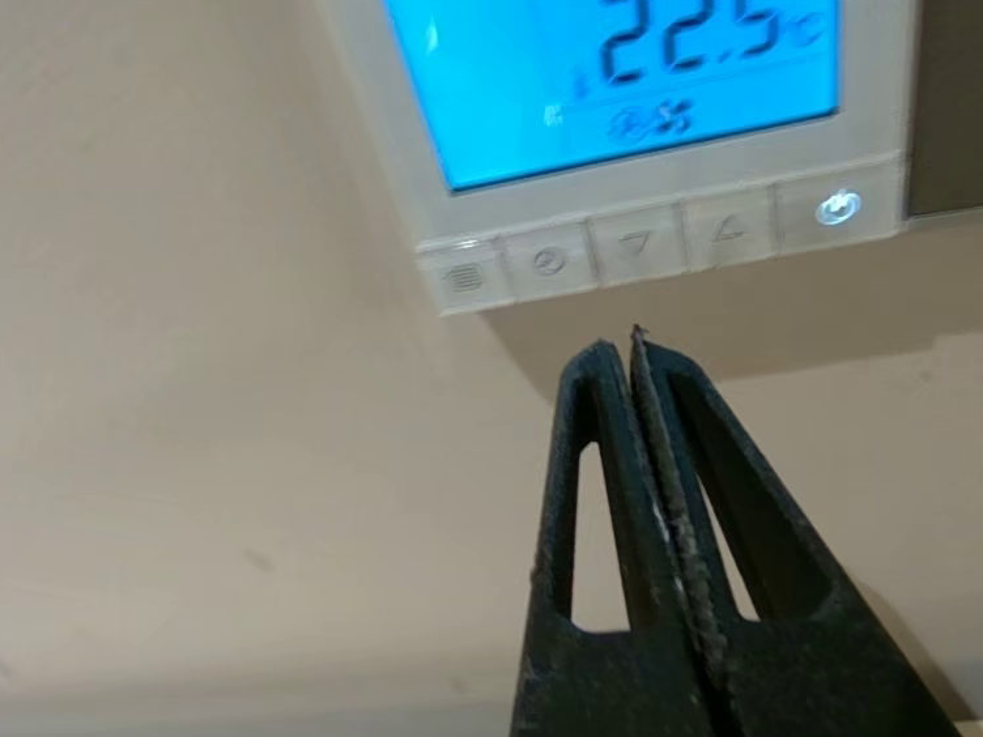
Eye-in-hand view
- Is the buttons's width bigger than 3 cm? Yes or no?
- no
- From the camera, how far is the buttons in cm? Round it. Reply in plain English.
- The depth is 15 cm.
